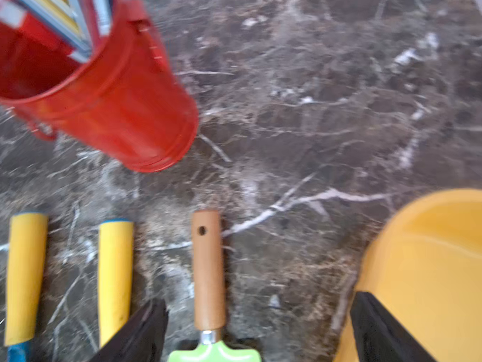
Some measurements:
> wrist cam: the red pencil cup at column 115, row 100 above or below the jaws' center line, how far
A rough figure will do. Use a full sentence.
In end-effector coordinates, the vertical delta from the gripper's pointing axis to the red pencil cup at column 115, row 100 is 0.06 m up.
> How much more must the gripper move forward for its fingers to be level with the yellow handle at column 28, row 225? A rough figure will do. Use a full sentence.
To be level with the yellow handle at column 28, row 225, the gripper must still advance 0.11 m.
> How far should you strafe to line up with the wooden handle at column 207, row 248? A rough figure will do. Use a full sentence.
Seen from the wrist camera, the wooden handle at column 207, row 248 is offset from the fingertips by 0.04 m left.
> Which side of the fingers is the yellow handle at column 28, row 225 on, and how far over? A rough figure will do. Use a full sentence.
In the left-right direction, the yellow handle at column 28, row 225 is displaced from the claw by 0.21 m left.
> Give the lateral move that would center the gripper on the red pencil cup at column 115, row 100. A rough figure will do. Use a full sentence.
Taken left-right from the claw, the red pencil cup at column 115, row 100 is located 0.09 m left.
> remaining end effector advance to the red pencil cup at column 115, row 100? A rough figure will do. Use a full sentence.
The approach depth from the fingertips to the red pencil cup at column 115, row 100 is about 0.09 m.
> Find the distance between the wooden handle at column 207, row 248 and the camera. A rough figure will do. Use a full sentence.
Looking through the camera, the wooden handle at column 207, row 248 is about 0.18 m away.
